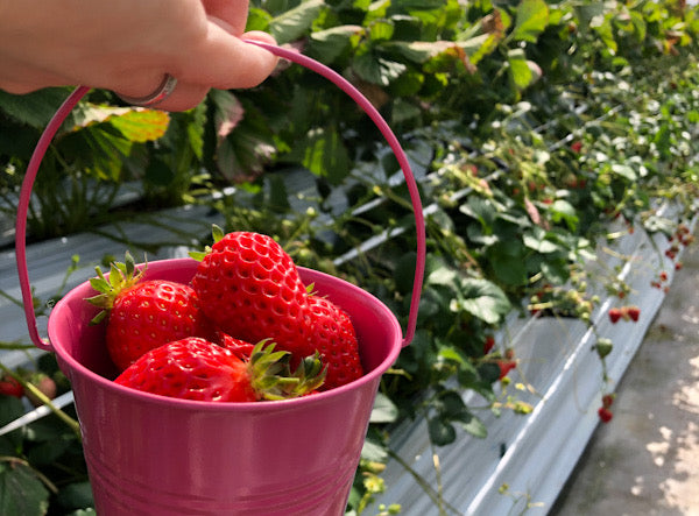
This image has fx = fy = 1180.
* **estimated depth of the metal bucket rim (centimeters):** 32
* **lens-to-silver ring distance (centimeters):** 33
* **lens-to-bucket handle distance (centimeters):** 35
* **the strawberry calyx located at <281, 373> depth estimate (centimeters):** 36
